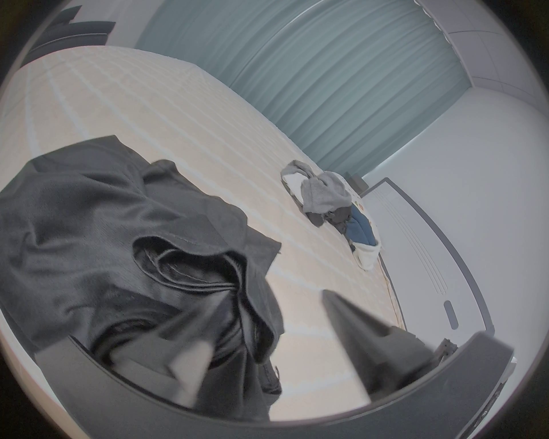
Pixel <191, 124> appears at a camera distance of 266 millimeters.
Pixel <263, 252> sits 189 millimeters from the camera.
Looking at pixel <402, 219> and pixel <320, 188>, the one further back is pixel <402, 219>.
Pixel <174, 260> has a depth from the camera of 124 millimeters.
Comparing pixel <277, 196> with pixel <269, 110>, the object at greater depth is pixel <269, 110>.
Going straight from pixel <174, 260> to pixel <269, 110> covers 1589 millimeters.
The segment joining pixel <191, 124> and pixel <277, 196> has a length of 255 millimeters.
